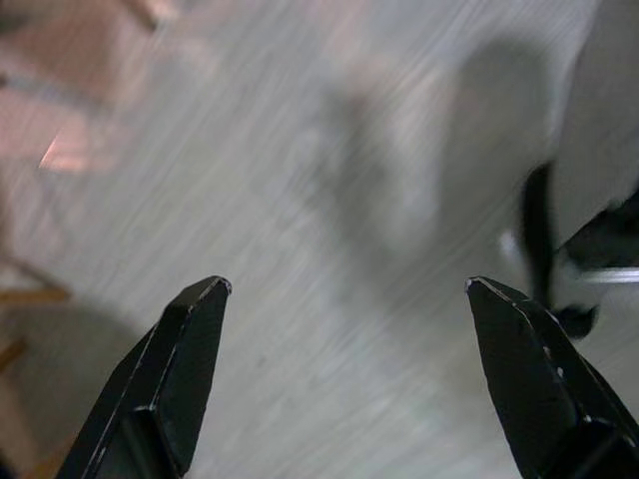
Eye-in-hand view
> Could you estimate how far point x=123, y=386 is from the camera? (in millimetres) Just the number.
69
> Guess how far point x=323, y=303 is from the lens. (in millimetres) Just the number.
578
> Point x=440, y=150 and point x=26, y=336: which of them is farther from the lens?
point x=26, y=336
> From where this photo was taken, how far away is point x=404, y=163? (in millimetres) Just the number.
526
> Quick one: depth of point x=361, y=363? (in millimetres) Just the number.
571
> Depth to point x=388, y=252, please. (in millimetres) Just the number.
545
